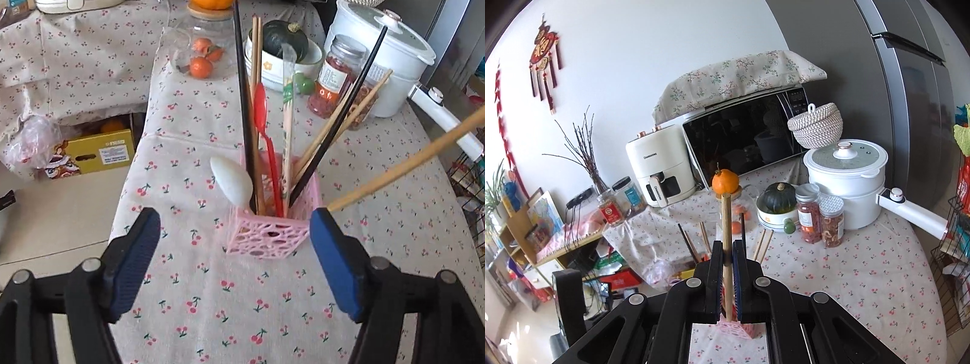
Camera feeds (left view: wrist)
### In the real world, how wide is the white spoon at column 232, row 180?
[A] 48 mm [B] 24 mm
B

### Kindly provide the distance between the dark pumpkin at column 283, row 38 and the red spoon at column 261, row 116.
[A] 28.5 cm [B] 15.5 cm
A

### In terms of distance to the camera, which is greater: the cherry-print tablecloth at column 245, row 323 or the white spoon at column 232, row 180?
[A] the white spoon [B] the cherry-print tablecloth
B

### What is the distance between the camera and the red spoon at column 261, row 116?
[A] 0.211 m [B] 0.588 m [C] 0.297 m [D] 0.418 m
A

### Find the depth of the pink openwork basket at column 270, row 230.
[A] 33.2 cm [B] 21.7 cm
B

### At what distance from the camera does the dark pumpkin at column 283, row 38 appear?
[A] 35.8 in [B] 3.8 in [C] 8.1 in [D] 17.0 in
D

